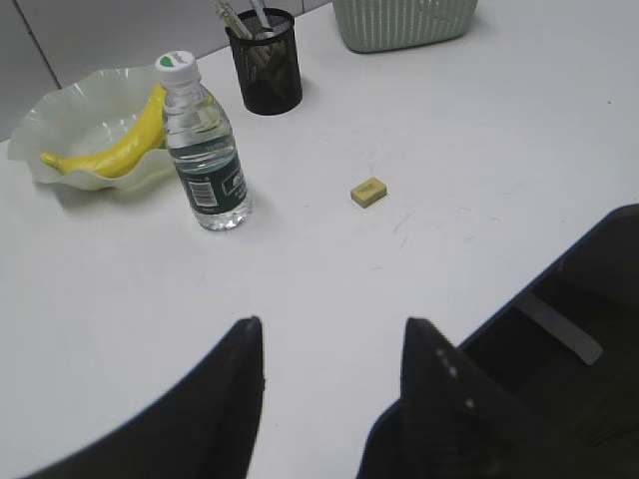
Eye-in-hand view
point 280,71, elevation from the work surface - 0.052 metres
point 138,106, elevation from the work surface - 0.016 metres
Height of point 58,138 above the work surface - 0.022 metres
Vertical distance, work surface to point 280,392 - 0.000 metres
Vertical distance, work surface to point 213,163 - 0.084 metres
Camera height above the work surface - 0.352 metres
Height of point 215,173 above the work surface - 0.074 metres
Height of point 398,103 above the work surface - 0.000 metres
